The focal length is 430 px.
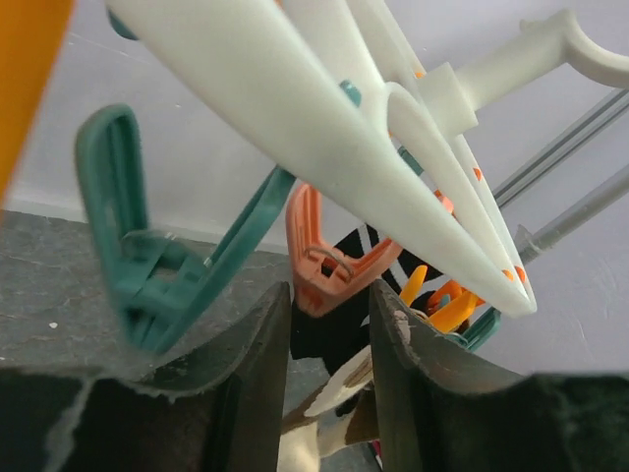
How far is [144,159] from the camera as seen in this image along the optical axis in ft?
1.815

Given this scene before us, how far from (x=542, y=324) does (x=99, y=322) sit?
66.7 centimetres

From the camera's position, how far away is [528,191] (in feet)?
2.483

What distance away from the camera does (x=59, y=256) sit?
1.727 ft

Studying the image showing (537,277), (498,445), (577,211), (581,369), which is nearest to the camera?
(498,445)

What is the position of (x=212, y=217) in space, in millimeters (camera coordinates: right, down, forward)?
(-157, -28, 669)

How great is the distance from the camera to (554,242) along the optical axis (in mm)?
414

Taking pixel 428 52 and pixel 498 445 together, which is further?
pixel 428 52

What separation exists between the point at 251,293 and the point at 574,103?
1.936 ft

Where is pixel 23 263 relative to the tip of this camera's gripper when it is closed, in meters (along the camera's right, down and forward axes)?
(-0.339, 0.012, 0.351)

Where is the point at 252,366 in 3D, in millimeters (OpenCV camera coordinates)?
(-12, 24, 80)

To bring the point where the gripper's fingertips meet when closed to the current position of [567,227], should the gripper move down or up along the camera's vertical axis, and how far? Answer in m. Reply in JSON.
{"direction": "up", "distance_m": 0.027}

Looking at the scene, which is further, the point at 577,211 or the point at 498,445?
the point at 577,211

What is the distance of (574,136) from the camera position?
0.689m

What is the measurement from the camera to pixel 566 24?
0.455 feet

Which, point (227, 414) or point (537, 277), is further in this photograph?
point (537, 277)

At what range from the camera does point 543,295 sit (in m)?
0.704

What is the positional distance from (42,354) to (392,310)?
1.544ft

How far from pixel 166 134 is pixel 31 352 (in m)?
0.282

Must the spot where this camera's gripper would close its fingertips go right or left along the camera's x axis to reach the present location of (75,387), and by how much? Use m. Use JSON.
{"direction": "left", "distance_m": 0.024}

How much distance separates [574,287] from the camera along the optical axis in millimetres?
665

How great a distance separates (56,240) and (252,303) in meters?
0.266

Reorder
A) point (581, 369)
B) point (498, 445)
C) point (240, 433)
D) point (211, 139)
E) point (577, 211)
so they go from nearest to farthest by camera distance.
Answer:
point (498, 445) < point (240, 433) < point (577, 211) < point (211, 139) < point (581, 369)

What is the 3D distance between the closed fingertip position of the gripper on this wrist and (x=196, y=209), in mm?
530

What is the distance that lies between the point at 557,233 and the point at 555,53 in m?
0.313

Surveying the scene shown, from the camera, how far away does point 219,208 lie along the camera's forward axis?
0.657m

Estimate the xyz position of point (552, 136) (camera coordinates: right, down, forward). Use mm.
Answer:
(408, -171, 704)
